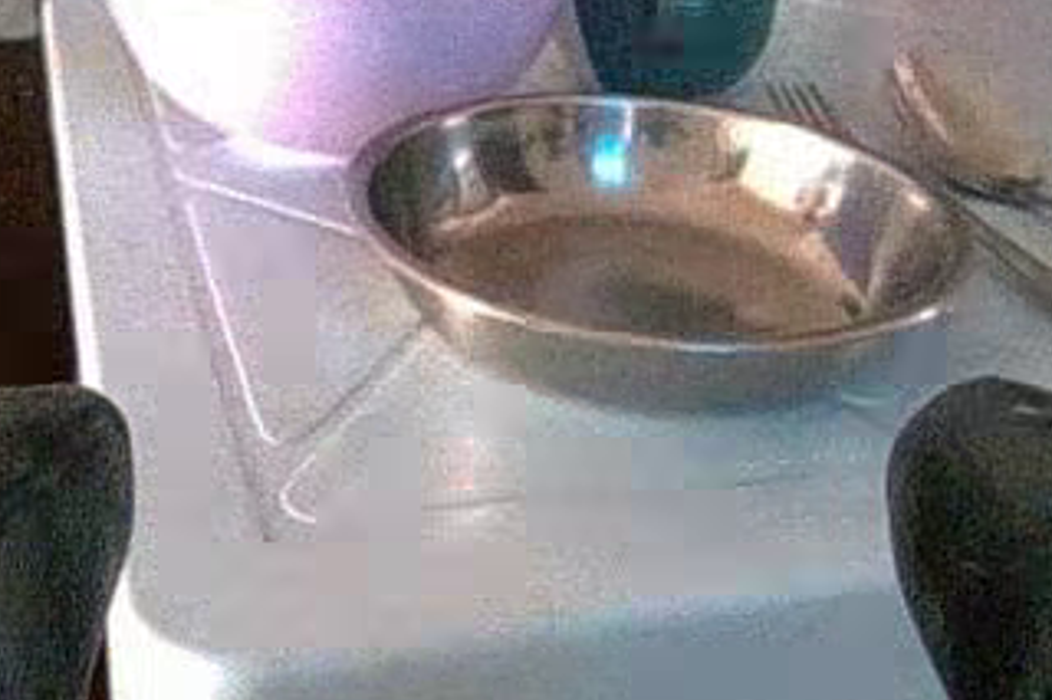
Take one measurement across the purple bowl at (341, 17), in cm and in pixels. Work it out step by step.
Actual size ≈ 12.1 cm
Edges: (114, 12), (555, 23)
Size in pixels = sqrt((555 - 114)^2 + (23 - 12)^2) = 441 px
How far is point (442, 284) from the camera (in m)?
0.28
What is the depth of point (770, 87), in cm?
47.0
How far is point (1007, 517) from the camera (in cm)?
8.2
